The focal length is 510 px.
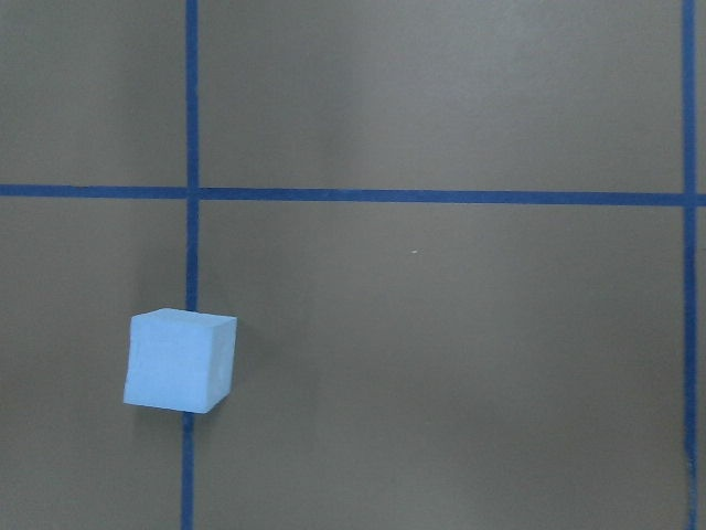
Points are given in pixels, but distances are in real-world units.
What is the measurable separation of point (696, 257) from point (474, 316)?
0.176 meters

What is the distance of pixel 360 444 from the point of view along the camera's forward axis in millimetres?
405

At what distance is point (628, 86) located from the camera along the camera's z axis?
395mm

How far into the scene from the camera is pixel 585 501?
0.395 meters

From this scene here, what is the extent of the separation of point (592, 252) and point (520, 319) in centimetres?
7.7

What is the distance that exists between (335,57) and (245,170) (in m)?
0.115

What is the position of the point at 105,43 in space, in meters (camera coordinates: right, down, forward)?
(-0.204, -0.180, 0.417)

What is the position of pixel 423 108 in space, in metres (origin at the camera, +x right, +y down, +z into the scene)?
(0.055, -0.122, 0.403)

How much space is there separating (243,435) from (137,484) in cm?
9.7

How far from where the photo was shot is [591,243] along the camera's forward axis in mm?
396

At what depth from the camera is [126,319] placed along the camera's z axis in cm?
41.6

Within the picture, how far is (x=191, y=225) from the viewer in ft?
1.357

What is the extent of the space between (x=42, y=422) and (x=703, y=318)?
536 millimetres

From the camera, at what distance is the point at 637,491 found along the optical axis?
1.290 ft

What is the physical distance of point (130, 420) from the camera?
1.362 ft

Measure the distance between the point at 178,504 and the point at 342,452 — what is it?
5.56 inches

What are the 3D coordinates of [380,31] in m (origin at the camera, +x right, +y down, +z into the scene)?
(0.021, -0.184, 0.405)

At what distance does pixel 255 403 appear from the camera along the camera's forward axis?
0.410 metres
